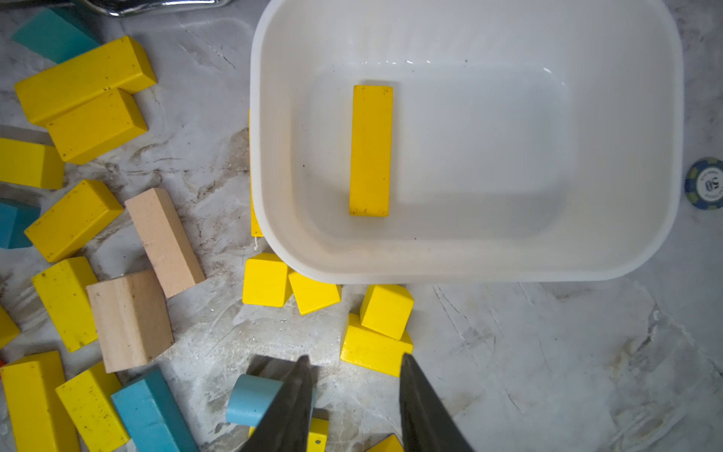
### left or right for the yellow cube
right

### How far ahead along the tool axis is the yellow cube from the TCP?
around 7.1 cm

